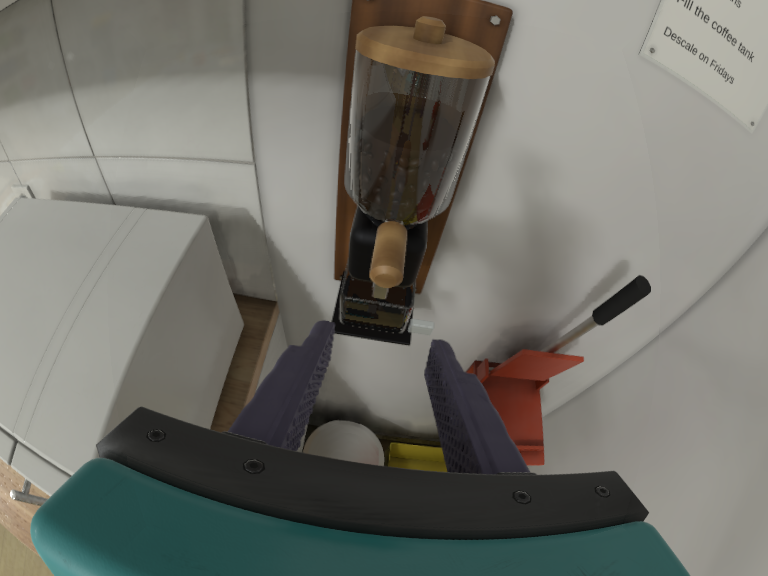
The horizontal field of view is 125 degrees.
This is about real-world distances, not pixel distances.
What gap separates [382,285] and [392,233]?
4.0 cm

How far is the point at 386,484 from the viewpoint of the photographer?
0.066 meters

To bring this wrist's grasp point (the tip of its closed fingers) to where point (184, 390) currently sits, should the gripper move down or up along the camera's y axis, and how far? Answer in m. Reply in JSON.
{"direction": "down", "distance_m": 0.092}

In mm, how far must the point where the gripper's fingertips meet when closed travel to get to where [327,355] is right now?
38

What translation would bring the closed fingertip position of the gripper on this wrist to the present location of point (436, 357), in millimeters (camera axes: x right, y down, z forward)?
(30, 1, -23)

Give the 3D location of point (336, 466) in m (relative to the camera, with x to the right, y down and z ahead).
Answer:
(-0.010, 0.039, 0.069)

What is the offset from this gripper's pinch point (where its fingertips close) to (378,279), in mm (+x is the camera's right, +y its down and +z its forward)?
(-2, -42, 43)

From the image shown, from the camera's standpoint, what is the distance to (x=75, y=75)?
27.8 cm

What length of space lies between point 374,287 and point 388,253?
94 mm

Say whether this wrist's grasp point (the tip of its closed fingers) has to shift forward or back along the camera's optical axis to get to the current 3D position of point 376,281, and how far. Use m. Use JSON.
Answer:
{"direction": "forward", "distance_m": 0.045}

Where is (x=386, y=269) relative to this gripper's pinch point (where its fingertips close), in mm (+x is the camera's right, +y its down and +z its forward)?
(4, -49, 37)

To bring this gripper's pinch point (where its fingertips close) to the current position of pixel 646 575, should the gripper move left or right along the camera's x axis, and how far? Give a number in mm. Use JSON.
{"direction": "right", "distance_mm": 52}

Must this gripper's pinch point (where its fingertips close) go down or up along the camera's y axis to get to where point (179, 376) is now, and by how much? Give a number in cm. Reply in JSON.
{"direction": "down", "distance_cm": 7.0}

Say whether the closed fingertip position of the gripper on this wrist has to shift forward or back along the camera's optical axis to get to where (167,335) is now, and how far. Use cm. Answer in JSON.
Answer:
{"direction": "forward", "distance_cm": 12.4}

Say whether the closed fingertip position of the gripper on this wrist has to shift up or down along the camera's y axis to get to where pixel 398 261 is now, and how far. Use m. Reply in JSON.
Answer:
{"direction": "up", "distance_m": 0.055}

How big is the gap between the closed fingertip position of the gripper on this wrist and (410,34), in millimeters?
232

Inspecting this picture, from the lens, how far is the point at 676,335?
0.545 meters

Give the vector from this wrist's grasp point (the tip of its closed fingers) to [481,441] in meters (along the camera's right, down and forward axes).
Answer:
(0.034, 0.014, -0.101)

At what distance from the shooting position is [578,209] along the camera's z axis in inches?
15.80
